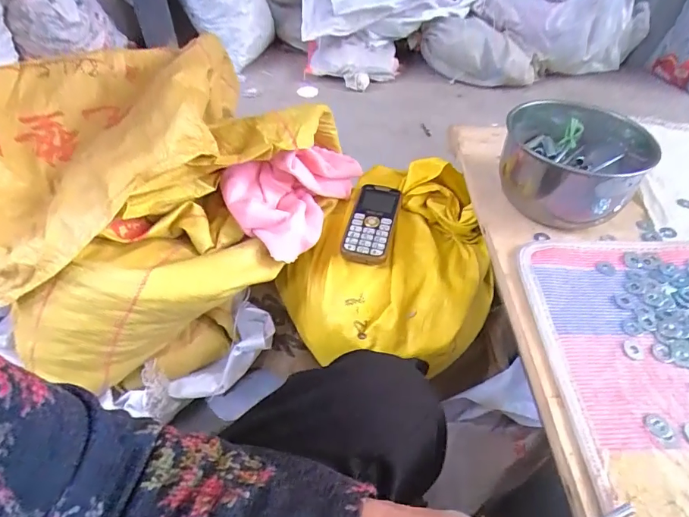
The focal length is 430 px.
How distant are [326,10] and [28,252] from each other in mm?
1223

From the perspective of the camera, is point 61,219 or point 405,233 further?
point 405,233

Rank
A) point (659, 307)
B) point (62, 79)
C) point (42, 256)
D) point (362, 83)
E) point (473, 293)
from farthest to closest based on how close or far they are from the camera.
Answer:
point (362, 83) > point (62, 79) > point (473, 293) > point (42, 256) > point (659, 307)

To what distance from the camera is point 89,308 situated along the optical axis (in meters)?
0.468

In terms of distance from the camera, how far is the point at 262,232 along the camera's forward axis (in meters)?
0.507

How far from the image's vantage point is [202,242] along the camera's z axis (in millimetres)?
512

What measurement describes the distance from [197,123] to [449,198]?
330 millimetres

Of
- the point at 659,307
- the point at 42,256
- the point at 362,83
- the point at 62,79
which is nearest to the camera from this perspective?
the point at 659,307

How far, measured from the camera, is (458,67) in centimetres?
192.5

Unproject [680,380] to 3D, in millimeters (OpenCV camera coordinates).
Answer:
(291, 106, 344)

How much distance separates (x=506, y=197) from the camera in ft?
1.775

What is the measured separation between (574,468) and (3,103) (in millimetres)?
702

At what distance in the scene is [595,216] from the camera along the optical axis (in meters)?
0.461

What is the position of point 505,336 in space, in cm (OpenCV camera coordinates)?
(22.3, 10.7, 57.1)

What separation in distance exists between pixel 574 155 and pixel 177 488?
55.5cm

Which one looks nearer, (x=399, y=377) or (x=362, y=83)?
(x=399, y=377)

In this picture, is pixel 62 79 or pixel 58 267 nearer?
pixel 58 267

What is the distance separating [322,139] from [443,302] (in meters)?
0.270

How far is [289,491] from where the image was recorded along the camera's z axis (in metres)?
0.287

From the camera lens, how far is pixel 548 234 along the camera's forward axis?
1.536 feet

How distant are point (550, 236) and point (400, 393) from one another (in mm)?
245

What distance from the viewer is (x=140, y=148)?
1.456 ft

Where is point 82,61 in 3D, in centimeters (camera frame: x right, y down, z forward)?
(-33.2, -25.2, 58.8)
